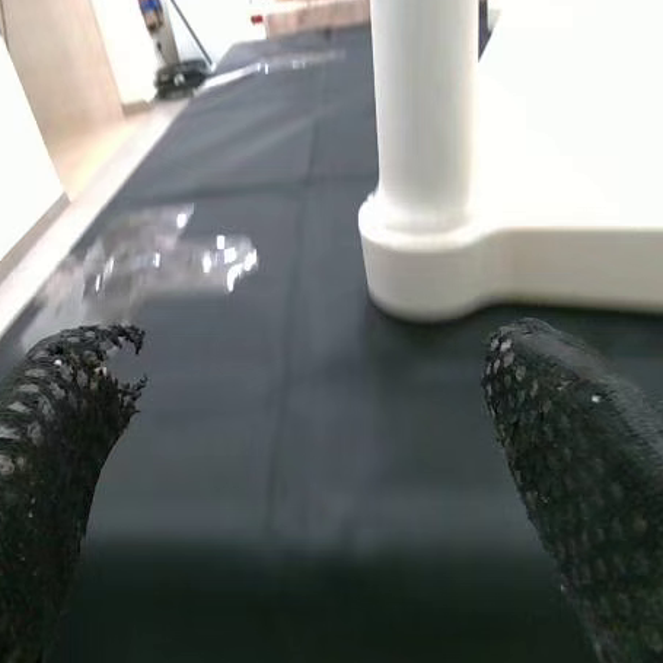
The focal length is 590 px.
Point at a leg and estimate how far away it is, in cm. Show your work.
Pixel: (421, 99)
Endpoints: (376, 101), (472, 101)
Size in pixels = 472 - 376 = 96 px
True size ≈ 4.0 cm
Depth = focal length * true size / size in pixels = 590 * 4.0 / 96 = 24.6 cm
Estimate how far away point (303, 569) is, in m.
0.21
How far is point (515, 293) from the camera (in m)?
0.28
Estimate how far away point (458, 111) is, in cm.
25.0
